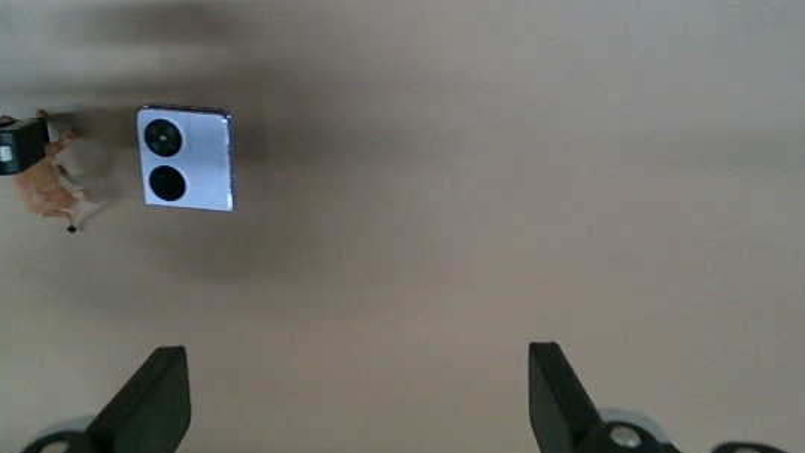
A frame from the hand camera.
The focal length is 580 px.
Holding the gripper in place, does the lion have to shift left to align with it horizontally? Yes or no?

No.

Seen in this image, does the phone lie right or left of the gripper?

Left.

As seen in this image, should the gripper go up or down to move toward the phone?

Up.

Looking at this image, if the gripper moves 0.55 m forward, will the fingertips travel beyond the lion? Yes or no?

Yes.

